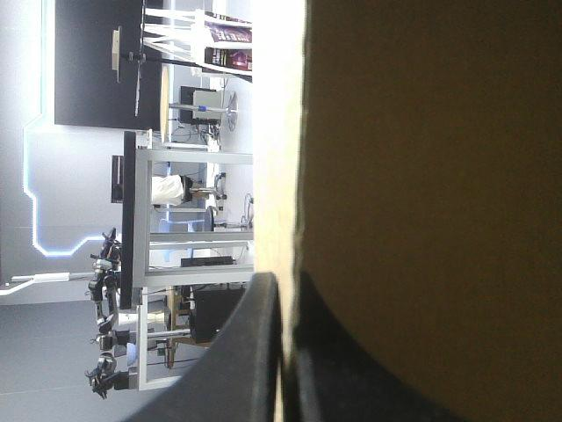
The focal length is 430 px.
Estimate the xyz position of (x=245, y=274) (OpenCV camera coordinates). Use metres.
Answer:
(-0.162, 0.430, 2.188)

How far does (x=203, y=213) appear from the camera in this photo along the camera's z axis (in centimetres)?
477.0

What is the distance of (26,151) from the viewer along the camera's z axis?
14.917ft

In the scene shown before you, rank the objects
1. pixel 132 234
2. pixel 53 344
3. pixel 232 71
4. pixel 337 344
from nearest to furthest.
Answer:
1. pixel 337 344
2. pixel 132 234
3. pixel 232 71
4. pixel 53 344

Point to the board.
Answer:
(421, 176)

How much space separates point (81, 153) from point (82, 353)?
2.086 metres

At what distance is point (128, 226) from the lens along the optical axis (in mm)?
1766

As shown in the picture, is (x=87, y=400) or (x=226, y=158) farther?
(x=87, y=400)

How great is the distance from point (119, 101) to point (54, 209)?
135.1 centimetres

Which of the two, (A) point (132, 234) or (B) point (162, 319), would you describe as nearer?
(A) point (132, 234)

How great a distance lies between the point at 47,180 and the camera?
463.0 centimetres

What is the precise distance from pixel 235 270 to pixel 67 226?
3.253m

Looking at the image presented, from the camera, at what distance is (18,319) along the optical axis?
4123 mm

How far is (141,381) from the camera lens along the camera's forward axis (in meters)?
2.363

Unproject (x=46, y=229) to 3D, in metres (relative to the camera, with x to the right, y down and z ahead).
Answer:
(-2.458, 0.430, 4.656)

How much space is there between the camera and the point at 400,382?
67 mm

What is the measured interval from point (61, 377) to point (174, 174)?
221.0 cm

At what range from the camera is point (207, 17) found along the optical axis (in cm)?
249.0
